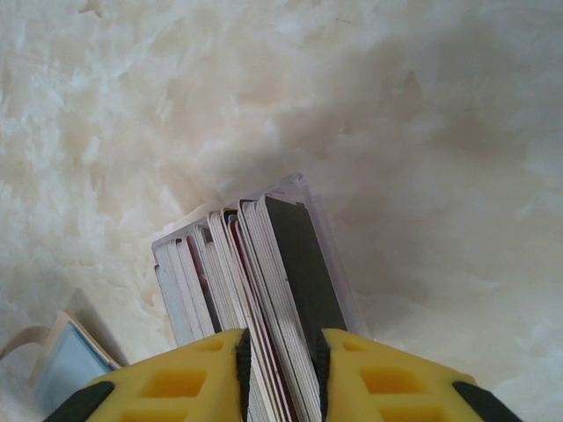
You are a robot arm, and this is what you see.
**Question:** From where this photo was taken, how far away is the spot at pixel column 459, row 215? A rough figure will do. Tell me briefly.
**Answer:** It's 6 inches away.

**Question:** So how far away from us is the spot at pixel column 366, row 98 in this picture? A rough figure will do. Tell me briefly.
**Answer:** Roughly 7 inches.

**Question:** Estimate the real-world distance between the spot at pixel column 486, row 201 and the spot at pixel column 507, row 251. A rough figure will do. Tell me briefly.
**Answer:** Roughly 1 inch.

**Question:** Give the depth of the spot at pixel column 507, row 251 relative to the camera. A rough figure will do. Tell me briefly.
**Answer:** 6 inches from the camera.

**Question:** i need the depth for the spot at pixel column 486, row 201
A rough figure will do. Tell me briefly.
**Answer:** Maybe 6 inches.

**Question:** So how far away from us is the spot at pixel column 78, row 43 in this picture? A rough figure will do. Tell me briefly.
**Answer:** It's about 10 inches away.

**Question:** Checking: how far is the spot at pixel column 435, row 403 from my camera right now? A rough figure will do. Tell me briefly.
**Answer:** The camera is 2 inches from the spot at pixel column 435, row 403.

